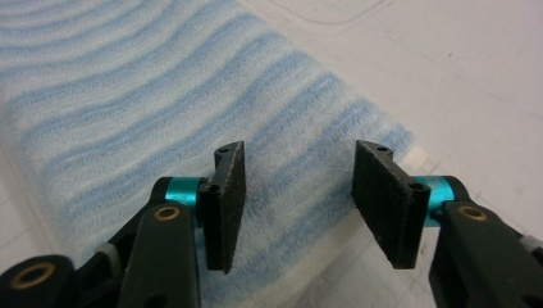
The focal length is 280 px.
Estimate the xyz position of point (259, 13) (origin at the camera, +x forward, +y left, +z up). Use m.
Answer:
(0.185, 0.008, 0.093)

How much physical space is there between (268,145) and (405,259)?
0.192 ft

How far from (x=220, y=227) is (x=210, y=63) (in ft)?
0.315

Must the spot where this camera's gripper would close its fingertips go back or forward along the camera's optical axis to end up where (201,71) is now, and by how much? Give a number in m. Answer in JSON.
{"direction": "forward", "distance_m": 0.027}

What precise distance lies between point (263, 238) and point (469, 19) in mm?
193

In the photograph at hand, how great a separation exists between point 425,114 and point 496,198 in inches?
1.89

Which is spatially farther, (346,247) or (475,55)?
(475,55)

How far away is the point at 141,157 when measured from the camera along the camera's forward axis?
0.356 feet

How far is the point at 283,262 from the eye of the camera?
0.101m

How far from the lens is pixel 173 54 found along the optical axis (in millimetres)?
152

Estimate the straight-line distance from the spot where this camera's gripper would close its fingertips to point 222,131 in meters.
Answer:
0.033

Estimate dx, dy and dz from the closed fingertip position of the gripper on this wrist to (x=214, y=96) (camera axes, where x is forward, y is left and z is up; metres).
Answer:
(0.015, 0.035, 0.033)

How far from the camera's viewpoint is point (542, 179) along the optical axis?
12.1cm

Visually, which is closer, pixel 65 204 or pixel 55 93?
pixel 65 204

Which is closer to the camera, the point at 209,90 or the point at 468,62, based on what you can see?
the point at 209,90

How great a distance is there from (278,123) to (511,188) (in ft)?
0.343

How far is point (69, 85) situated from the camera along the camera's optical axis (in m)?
0.139

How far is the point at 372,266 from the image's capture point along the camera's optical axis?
0.342ft

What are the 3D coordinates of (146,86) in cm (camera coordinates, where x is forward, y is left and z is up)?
(13.9, 6.3, 3.4)

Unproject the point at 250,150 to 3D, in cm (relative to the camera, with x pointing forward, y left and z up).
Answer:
(10.8, 0.8, 0.1)

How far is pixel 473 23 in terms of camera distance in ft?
0.577

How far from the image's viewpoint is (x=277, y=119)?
0.110 m

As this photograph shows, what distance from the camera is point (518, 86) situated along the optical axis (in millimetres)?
149

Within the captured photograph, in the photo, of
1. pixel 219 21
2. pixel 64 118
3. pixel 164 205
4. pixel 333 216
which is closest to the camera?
pixel 164 205

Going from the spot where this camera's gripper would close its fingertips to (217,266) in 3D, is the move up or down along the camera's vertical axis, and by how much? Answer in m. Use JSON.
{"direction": "down", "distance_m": 0.022}

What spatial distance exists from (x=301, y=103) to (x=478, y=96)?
10.3cm

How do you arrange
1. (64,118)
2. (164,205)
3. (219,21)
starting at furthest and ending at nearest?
(219,21) > (64,118) > (164,205)
